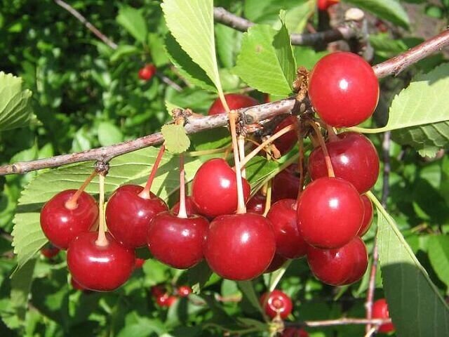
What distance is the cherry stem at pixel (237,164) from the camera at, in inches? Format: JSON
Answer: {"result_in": 8.3}
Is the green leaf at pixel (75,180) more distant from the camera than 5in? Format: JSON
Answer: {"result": true}
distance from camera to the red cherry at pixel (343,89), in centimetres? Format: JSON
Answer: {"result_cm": 20.1}
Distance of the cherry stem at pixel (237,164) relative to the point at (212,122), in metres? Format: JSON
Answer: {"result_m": 0.020}
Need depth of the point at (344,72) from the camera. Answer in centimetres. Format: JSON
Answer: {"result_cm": 20.2}
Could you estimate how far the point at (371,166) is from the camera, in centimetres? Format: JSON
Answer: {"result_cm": 21.5}
